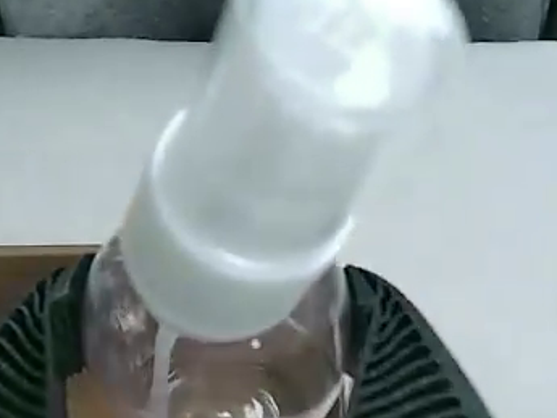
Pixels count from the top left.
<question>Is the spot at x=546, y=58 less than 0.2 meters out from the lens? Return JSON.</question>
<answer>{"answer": false}</answer>
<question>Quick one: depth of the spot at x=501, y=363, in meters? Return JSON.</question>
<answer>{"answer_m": 0.262}</answer>
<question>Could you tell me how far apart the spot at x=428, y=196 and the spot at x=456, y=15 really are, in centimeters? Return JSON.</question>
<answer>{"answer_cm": 11.5}</answer>
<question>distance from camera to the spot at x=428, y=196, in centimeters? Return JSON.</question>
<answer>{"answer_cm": 31.8}</answer>
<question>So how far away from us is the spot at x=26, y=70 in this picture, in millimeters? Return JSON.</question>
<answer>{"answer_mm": 386}</answer>
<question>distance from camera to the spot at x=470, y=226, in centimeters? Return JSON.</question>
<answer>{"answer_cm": 30.7}</answer>
